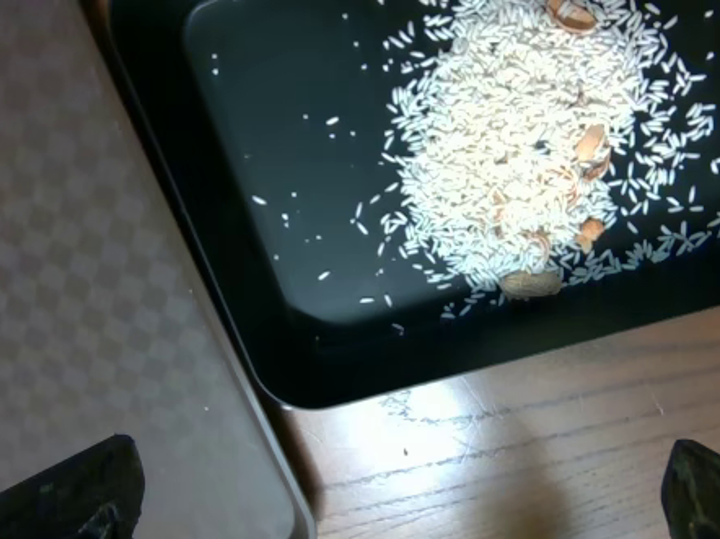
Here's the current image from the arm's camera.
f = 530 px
**How far left/right must the TCP travel to sit in line with the black tray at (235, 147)?
a: right: 0.074 m
b: left: 0.074 m**
b

**What forward distance along the gripper's axis separates the fingertips from the black tray?
a: 0.337 m
b: 0.173 m**
b

